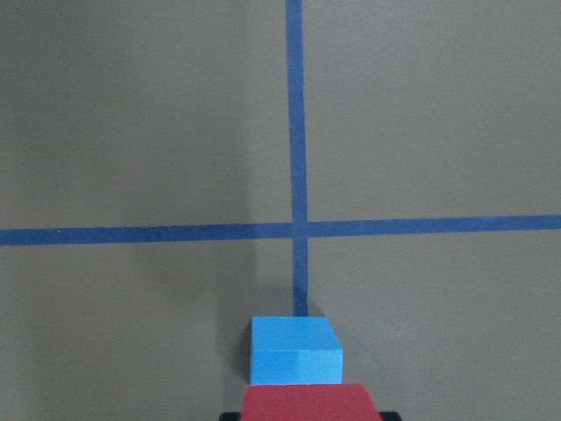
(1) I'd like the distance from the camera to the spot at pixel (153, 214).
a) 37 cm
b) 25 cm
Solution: b
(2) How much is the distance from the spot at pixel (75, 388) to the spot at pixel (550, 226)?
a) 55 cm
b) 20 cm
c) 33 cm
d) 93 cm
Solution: c
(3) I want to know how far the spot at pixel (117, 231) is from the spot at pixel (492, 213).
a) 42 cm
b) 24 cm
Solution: b
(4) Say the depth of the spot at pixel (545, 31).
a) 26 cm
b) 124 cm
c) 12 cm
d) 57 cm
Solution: a
